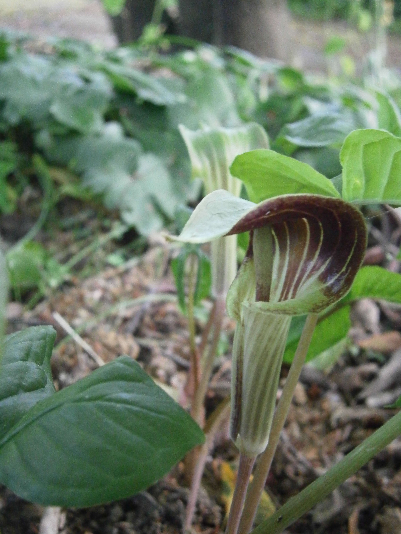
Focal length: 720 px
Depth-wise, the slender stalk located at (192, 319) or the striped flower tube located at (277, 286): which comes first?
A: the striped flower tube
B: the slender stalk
A
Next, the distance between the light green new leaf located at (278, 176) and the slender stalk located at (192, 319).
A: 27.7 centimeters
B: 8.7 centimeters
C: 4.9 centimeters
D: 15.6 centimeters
D
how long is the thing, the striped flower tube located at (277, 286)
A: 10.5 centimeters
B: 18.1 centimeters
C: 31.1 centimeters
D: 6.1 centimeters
A
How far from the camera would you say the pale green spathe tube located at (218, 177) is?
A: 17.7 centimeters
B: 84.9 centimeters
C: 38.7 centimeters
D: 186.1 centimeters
C
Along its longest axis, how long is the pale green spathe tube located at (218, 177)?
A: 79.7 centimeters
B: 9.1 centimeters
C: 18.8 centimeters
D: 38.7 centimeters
B
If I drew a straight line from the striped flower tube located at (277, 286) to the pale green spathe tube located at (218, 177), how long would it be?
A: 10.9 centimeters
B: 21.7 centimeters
A
